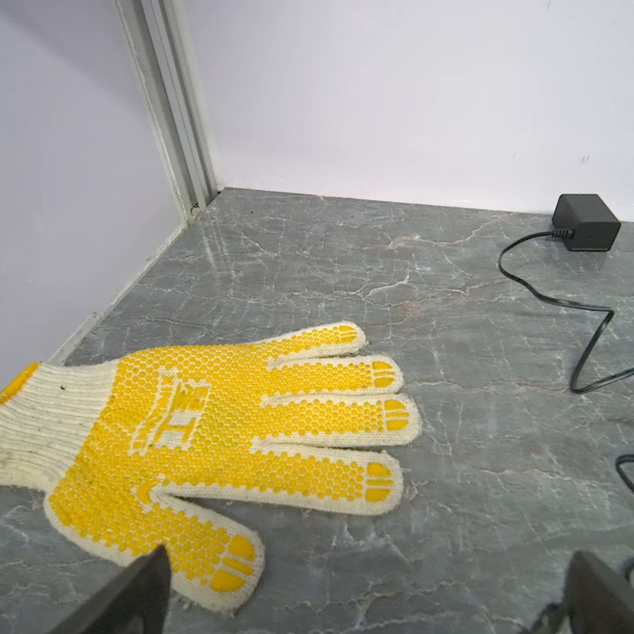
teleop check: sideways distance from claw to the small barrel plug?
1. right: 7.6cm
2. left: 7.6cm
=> 1. right: 7.6cm
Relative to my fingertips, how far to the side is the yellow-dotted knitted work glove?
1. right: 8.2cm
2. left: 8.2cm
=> 2. left: 8.2cm
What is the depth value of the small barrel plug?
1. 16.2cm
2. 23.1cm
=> 1. 16.2cm
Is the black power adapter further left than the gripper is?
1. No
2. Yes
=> 1. No
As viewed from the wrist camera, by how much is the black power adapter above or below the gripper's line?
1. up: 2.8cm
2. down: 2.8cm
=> 1. up: 2.8cm
